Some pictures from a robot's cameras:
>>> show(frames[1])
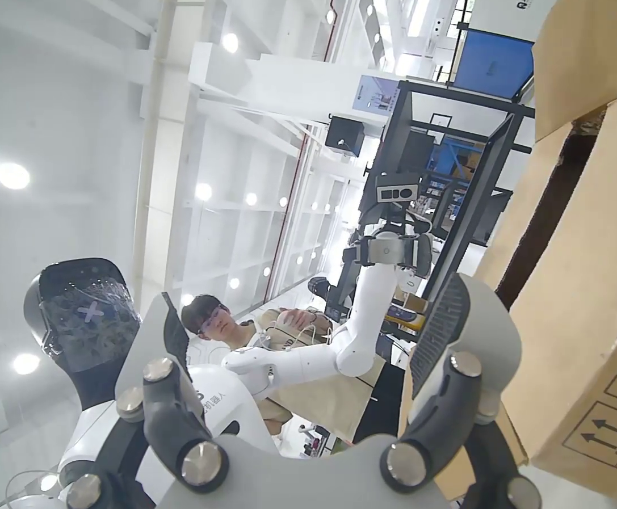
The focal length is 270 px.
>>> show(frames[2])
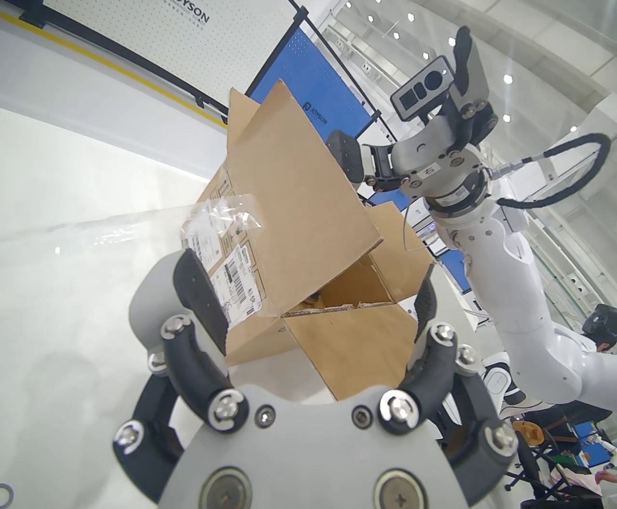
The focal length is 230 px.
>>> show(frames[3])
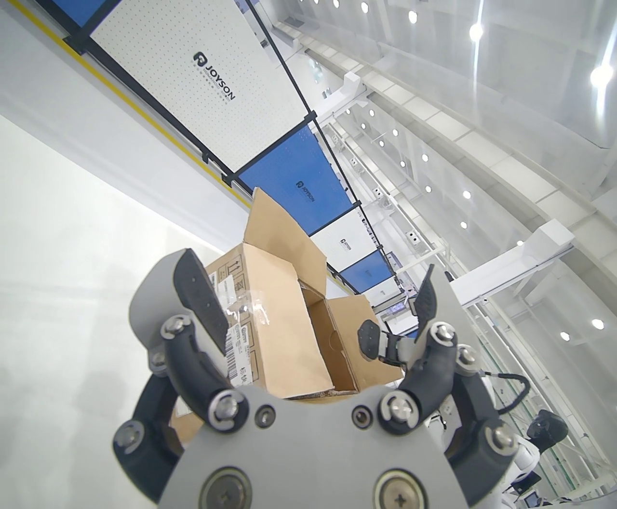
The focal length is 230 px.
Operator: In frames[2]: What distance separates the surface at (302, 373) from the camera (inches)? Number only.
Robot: 15.5
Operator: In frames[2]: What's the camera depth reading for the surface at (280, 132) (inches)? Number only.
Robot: 9.5
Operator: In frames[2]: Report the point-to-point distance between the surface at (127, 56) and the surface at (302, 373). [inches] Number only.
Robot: 98.6
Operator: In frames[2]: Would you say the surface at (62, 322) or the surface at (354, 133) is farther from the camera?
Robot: surface at (354, 133)
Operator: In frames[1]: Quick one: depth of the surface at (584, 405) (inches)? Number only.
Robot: 5.0
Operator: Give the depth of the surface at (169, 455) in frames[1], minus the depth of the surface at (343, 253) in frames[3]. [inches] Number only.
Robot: -161.9
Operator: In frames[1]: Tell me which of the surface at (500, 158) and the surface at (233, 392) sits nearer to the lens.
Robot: surface at (233, 392)
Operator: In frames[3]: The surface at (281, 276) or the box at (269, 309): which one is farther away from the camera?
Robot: surface at (281, 276)
